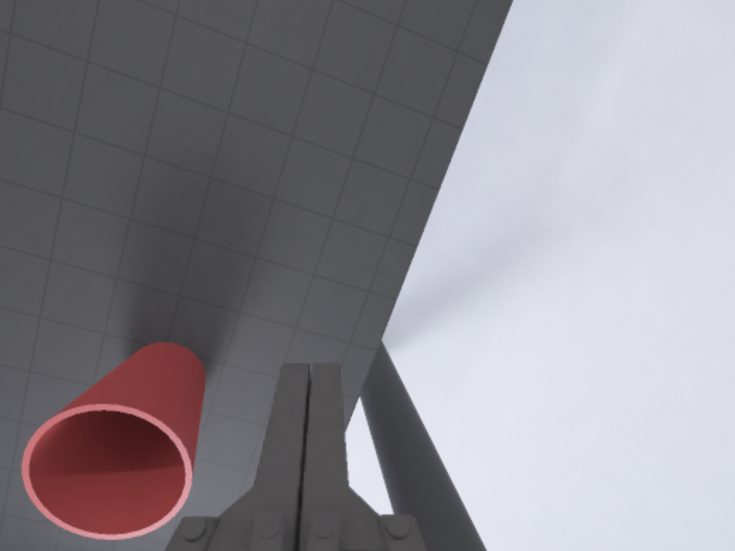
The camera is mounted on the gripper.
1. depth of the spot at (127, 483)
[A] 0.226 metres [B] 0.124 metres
[A]
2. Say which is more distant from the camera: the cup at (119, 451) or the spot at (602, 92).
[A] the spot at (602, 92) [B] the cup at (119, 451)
[A]
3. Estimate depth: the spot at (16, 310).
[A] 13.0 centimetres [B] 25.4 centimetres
[B]
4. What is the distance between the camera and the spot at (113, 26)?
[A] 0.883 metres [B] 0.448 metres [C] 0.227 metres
[C]
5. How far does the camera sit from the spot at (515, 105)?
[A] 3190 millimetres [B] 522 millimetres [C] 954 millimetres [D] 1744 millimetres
[C]
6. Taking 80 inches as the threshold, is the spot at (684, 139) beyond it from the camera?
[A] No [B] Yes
[A]
